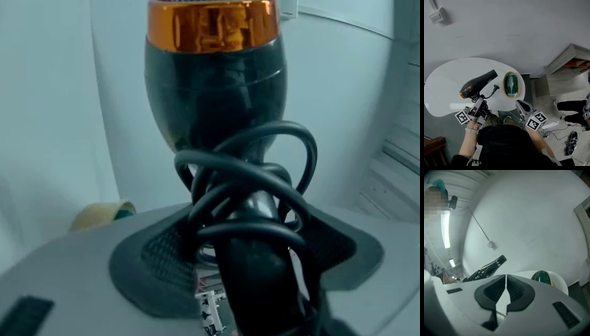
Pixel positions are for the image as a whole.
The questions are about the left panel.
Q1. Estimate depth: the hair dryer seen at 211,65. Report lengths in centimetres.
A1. 7.2 centimetres

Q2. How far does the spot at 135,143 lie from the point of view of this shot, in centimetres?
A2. 54.2 centimetres

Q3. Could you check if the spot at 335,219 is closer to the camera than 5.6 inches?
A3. yes

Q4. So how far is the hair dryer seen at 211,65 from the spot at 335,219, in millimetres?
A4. 108 millimetres

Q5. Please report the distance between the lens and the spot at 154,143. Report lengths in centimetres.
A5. 55.3 centimetres

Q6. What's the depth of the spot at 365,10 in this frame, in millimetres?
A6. 249 millimetres

